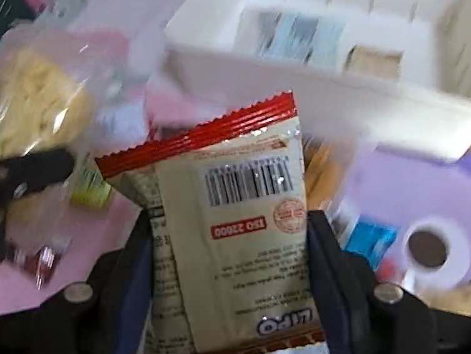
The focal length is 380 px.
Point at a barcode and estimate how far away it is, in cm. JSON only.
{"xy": [248, 182], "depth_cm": 10.8}
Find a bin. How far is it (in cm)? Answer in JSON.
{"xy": [331, 90], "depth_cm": 31.5}
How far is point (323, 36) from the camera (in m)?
0.42
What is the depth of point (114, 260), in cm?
8.7
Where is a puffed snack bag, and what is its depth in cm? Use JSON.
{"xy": [30, 109], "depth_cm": 16.4}
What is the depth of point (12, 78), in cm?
17.0
